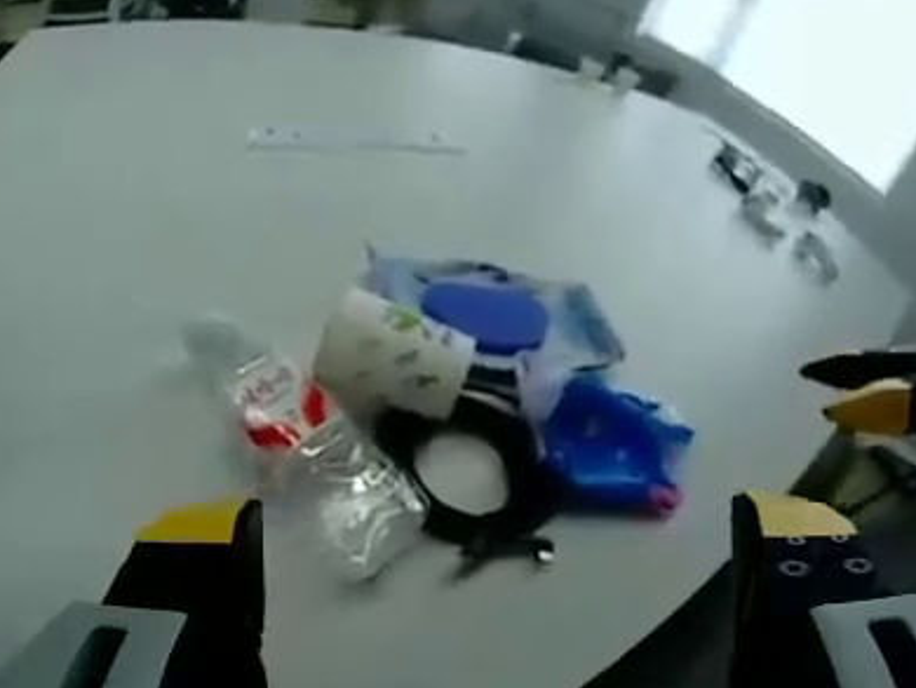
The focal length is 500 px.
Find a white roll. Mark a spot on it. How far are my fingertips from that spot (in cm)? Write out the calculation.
Where the fingertips would meet: pixel (471, 483), depth: about 12.4 cm
White roll: pixel (381, 358), depth: about 26.1 cm
Forward = object depth - fingertip depth = 26.1 - 12.4 = 13.7 cm
Right of the fingertips: about -5.0 cm
Down from the fingertips: about -1.5 cm
Straight-line distance = sqrt(forward^2 + right^2 + down^2) = sqrt(13.7^2 + (-5.0)^2 + (-1.5)^2) = 14.7 cm
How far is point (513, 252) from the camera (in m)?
0.511
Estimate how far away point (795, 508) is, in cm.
8.5
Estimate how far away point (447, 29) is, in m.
2.158
